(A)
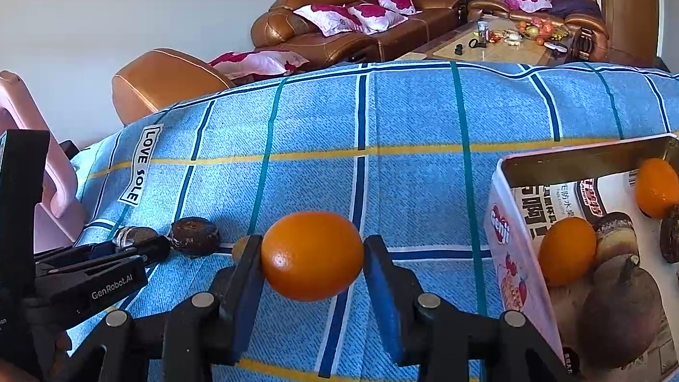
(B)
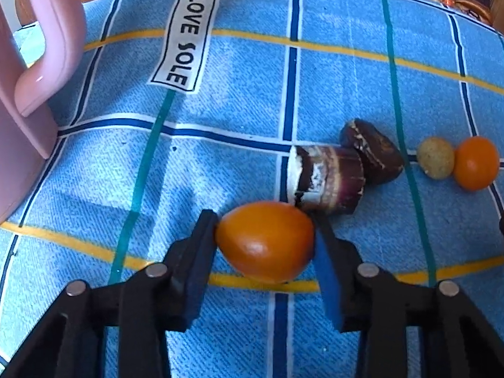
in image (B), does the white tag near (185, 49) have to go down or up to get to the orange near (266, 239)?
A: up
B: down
B: down
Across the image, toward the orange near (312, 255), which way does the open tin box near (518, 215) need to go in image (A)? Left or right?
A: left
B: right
A: left
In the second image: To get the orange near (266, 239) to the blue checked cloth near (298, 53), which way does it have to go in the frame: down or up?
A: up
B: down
A: up
